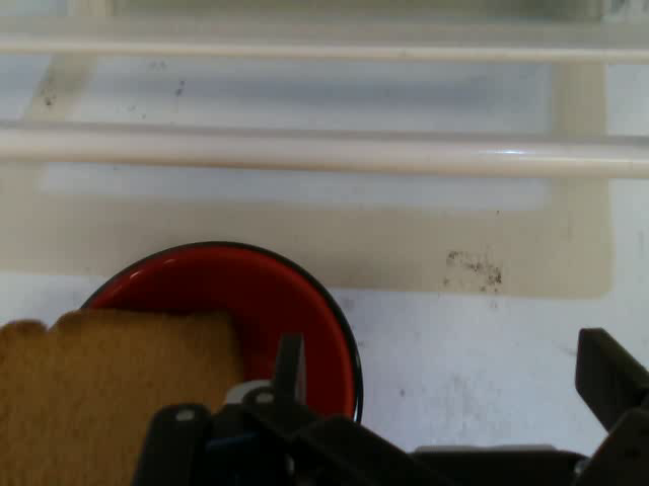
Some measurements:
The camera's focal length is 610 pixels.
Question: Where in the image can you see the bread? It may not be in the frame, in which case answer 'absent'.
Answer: (112,390)

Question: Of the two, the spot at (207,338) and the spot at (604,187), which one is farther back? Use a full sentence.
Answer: Measured from the camera, the farther of the spot at (207,338) and the spot at (604,187) is the spot at (604,187).

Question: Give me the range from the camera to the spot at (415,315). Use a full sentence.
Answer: The camera depth at the spot at (415,315) is 36.5 centimeters.

